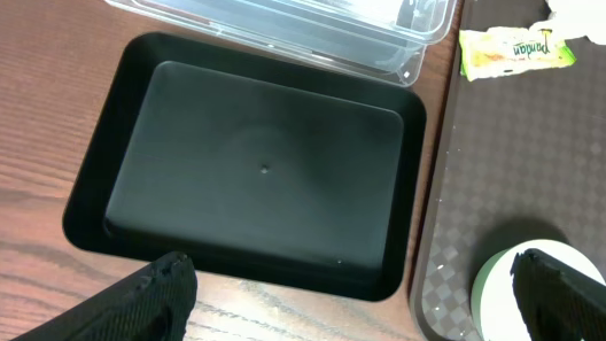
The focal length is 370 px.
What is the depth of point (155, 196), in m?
0.326
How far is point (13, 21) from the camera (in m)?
0.346
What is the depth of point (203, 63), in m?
0.353
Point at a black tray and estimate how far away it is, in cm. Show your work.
Pixel: (248, 172)
Endpoints: (93, 136), (413, 193)
Size in pixels = √((413 − 93)² + (193 − 136)²) = 325 px
True size ≈ 27.6 cm
Distance from the camera = focal length × true size ÷ size in pixels = 370 × 27.6 ÷ 325 = 31.4 cm
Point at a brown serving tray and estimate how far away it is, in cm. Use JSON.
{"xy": [538, 176], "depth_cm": 38.1}
